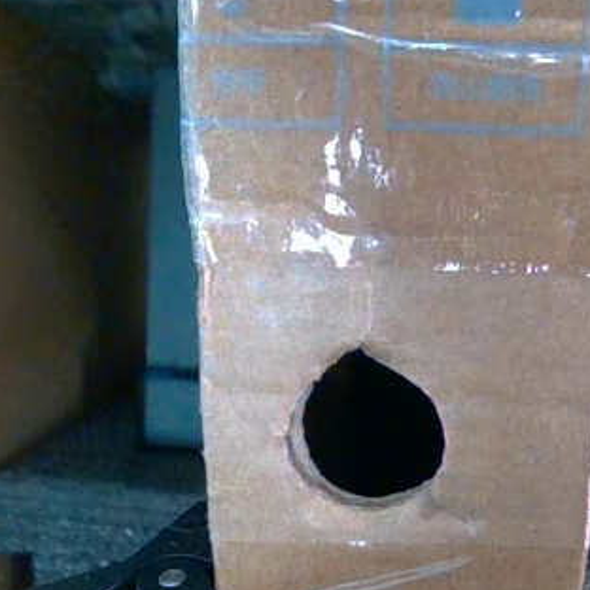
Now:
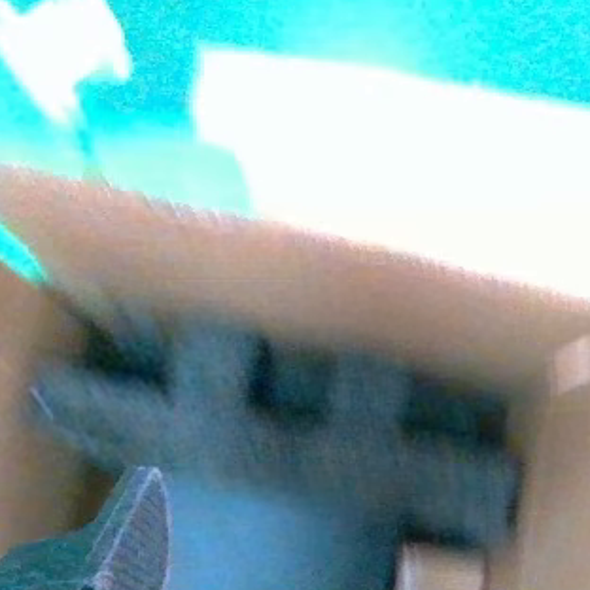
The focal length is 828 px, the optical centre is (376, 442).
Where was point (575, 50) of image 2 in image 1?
out of view
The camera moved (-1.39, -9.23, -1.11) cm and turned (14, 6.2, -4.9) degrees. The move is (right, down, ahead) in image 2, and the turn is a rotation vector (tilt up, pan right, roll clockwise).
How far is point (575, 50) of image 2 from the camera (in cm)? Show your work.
Same point in image 1: out of view, so can't triangulate
Depth by eye ≈ 43.0 cm
